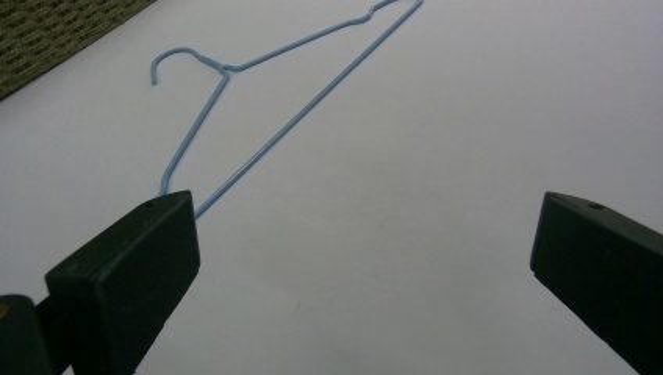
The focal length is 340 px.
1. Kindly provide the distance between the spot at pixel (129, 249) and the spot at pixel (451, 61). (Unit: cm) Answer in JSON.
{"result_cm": 30.9}
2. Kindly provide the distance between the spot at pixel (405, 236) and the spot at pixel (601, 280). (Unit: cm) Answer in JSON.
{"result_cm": 14.1}
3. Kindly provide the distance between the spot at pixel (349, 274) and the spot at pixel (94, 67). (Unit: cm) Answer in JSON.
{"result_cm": 37.3}
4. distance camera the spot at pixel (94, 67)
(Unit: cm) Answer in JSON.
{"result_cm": 37.6}
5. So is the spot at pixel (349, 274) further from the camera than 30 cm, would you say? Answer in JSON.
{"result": false}
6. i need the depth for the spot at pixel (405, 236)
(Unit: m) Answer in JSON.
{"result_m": 0.213}
